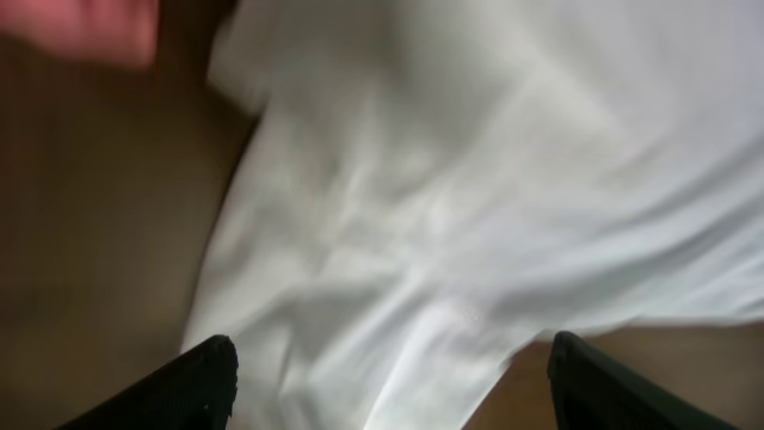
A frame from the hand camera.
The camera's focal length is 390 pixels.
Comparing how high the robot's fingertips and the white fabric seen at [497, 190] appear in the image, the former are lower.
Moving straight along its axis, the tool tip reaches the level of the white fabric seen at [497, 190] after 0.132 metres.
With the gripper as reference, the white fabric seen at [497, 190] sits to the right.
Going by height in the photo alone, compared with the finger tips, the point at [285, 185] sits higher.
